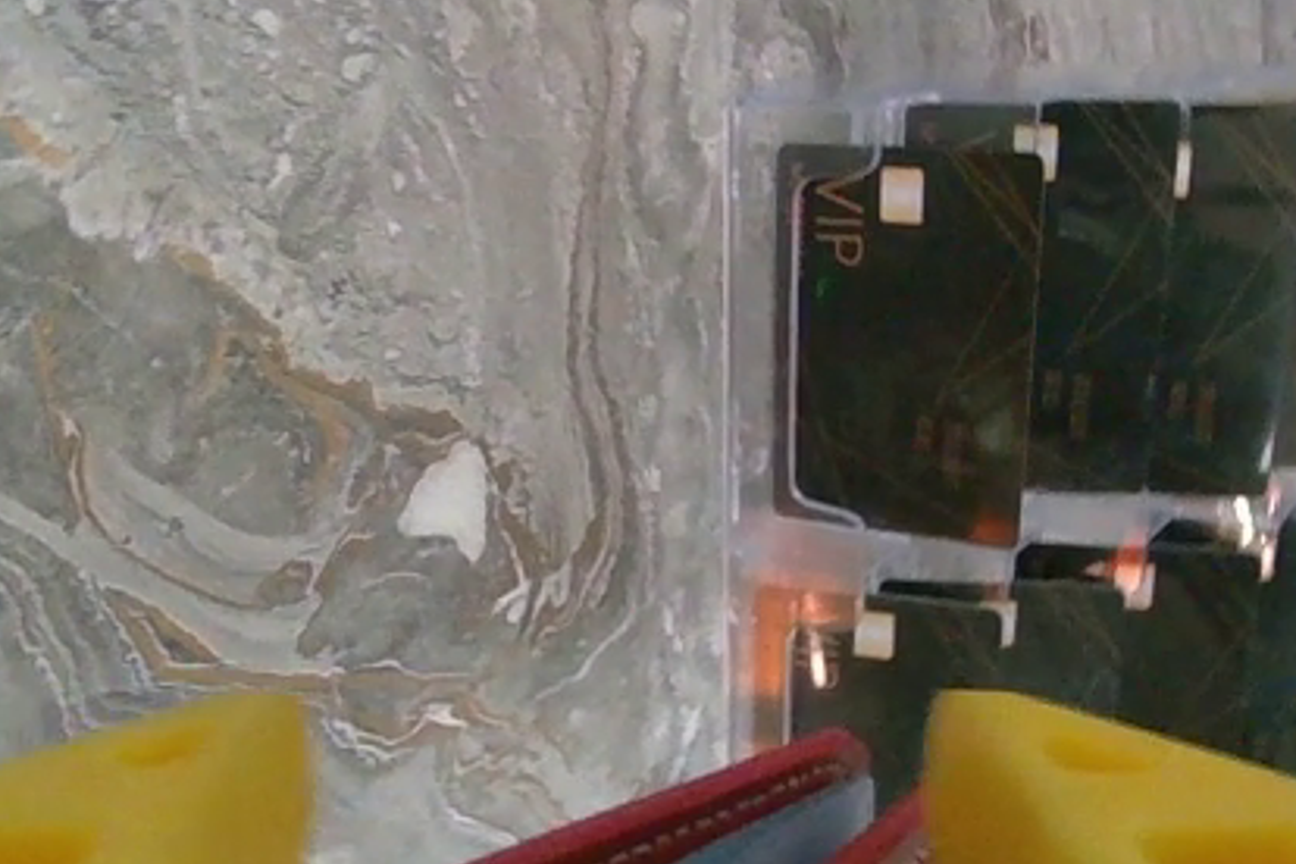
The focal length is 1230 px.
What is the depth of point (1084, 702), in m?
0.282
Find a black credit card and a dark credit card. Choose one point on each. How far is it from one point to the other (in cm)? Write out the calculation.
Black credit card: pixel (909, 245), depth ≈ 25.4 cm
Dark credit card: pixel (1234, 239), depth ≈ 26.0 cm
Gap in the image plane ≈ 7.1 cm
Depth gap = 26.0 - 25.4 = 0.6 cm
Total distance = √(gap in the image plane² + depth gap²) = √(7.1² + 0.6²) = 7.1 cm
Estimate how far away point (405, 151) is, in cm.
18.1
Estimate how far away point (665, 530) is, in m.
0.252
